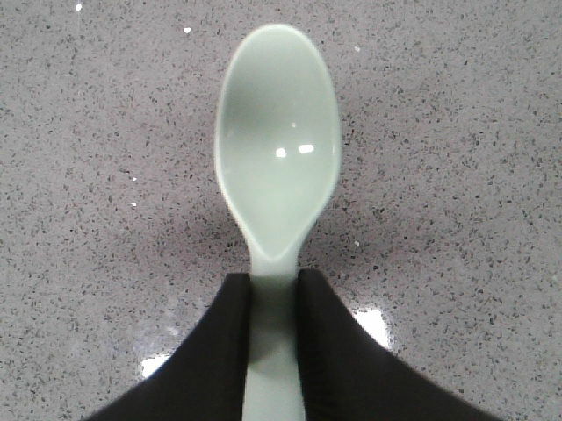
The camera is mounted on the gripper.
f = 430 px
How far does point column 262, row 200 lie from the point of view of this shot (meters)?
0.119 m

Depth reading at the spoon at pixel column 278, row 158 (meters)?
0.119 m

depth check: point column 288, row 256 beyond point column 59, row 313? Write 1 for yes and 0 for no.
0

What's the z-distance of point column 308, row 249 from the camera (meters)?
0.276 m

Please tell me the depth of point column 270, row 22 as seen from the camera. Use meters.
0.300 m

